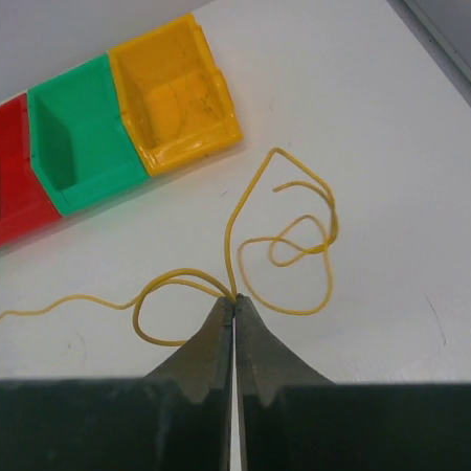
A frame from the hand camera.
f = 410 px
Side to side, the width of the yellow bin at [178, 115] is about 0.12 m.
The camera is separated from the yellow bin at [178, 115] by 0.55 m.
